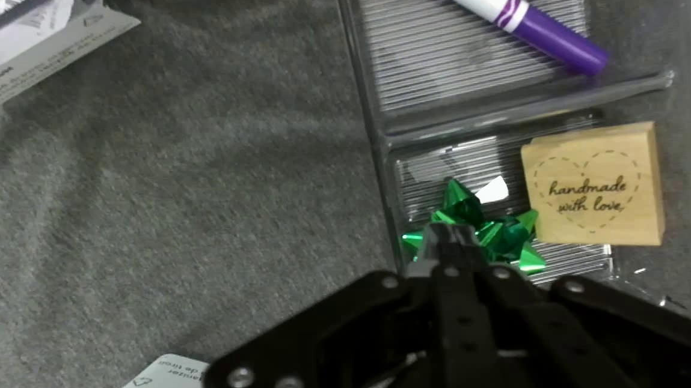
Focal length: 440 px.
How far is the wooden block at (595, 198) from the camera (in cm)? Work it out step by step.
Real size ≈ 5.3 cm
Edge pixels: (586, 129), (601, 244)
Size in pixels = √((601 − 586)² + (244 − 129)²) = 116 px
Distance from the camera = focal length × real size ÷ size in pixels = 440 × 5.3 ÷ 116 = 20.1 cm
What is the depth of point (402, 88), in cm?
22.2
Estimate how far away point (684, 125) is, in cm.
23.3
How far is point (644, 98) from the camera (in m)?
0.229
